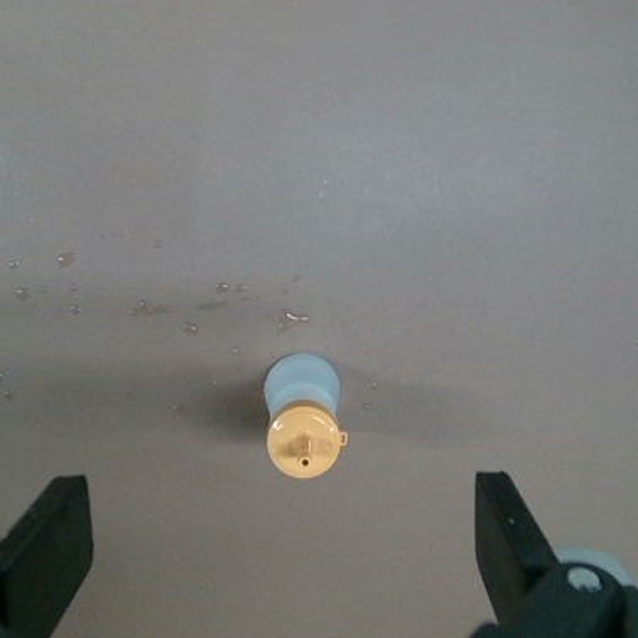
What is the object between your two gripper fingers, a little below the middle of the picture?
It is a small light blue bottle with a yellow-orange lid that has a spout.
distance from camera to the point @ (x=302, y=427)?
Roughly 46.7 cm
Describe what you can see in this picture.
A small blue bottle with a yellow-orange spouted lid is on a plain grey surface with scattered droplets of liquid, and dark gripper fingers show at the lower left and right.
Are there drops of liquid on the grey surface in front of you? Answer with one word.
Yes
